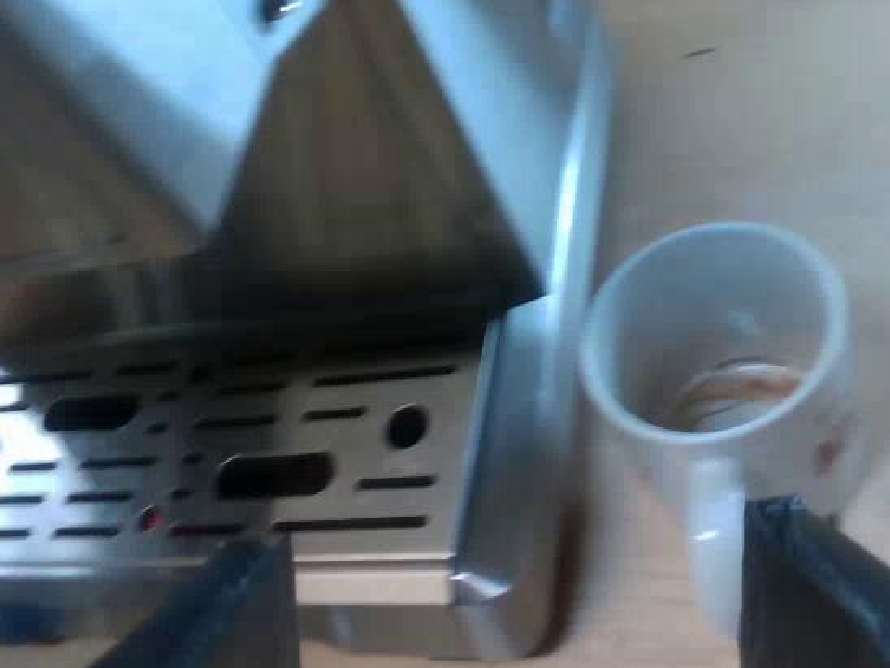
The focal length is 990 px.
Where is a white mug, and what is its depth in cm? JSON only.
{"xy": [717, 345], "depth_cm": 38.5}
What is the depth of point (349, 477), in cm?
38.6
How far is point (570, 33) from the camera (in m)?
0.470
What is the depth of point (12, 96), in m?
0.179
